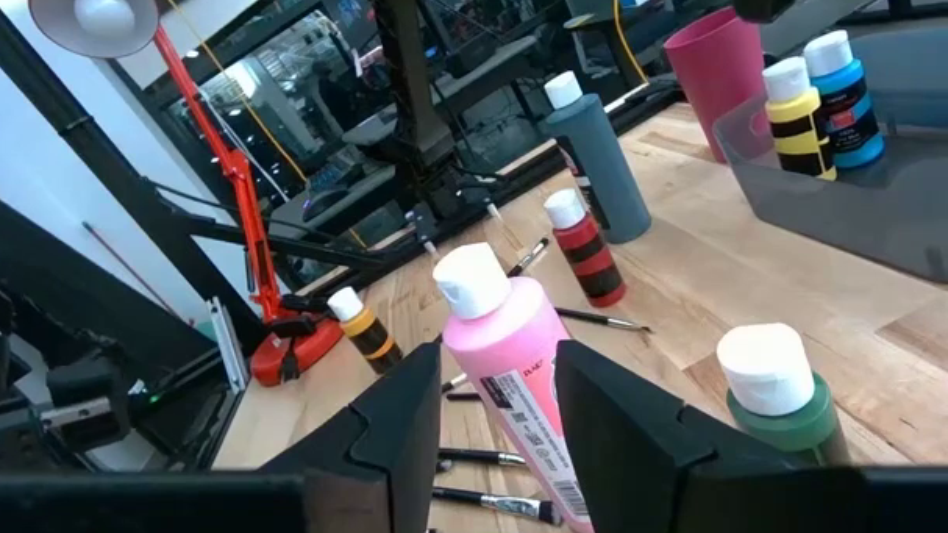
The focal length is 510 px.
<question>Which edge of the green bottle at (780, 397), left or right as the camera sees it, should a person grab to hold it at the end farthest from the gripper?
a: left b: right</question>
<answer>b</answer>
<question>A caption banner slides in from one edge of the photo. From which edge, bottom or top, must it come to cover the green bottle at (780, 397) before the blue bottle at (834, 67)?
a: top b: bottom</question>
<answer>b</answer>
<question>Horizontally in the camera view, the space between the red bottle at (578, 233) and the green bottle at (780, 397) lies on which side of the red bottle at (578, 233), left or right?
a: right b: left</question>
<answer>a</answer>
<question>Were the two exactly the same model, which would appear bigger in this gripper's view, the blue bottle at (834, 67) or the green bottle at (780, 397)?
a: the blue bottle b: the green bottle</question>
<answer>b</answer>
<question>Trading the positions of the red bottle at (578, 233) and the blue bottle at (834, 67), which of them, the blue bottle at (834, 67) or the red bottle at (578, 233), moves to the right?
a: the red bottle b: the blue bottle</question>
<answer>a</answer>
